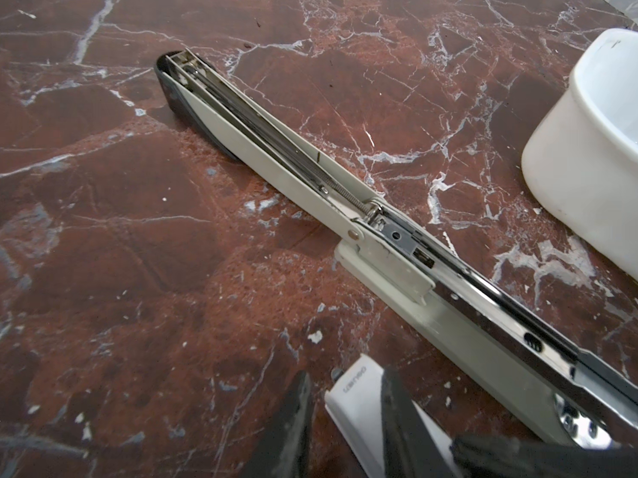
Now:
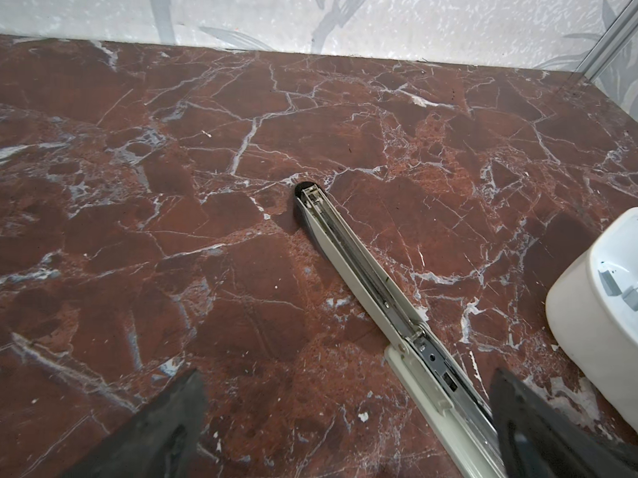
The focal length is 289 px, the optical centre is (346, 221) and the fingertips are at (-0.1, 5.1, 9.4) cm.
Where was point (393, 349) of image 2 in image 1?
[345, 244]
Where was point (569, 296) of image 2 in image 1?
[553, 139]
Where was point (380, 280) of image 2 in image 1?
[311, 159]
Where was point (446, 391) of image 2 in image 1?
[421, 269]
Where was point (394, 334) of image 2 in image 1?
[341, 221]
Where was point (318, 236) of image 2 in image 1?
[206, 121]
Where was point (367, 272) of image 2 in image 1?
[290, 153]
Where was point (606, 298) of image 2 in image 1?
[602, 118]
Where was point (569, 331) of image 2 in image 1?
[555, 182]
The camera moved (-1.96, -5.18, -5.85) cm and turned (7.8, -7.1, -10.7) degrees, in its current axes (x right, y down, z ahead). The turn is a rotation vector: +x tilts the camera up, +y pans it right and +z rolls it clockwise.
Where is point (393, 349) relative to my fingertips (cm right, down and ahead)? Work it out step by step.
Same point in image 1: (345, 244)
Lens distortion: small, but non-square pixels can throw off triangulation
Depth ≈ 20.3 cm
Right of the camera ≈ 3.3 cm
Down from the camera ≈ 8.5 cm
From the fingertips = (right, down, depth) - fingertips = (3.3, 8.5, 20.3) - (-0.1, 5.1, 9.4) = (3.4, 3.4, 10.9) cm
Would closing now pinch that exact spot? no
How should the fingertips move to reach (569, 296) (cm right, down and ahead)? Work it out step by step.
Same point in image 1: (553, 139)
Lens distortion: small, but non-square pixels can throw off triangulation
Depth ≈ 22.3 cm
Right of the camera ≈ 17.3 cm
Down from the camera ≈ 5.4 cm
From the fingertips = (right, down, depth) - fingertips = (17.3, 5.4, 22.3) - (-0.1, 5.1, 9.4) = (17.4, 0.3, 12.9) cm
Would closing now pinch that exact spot? no
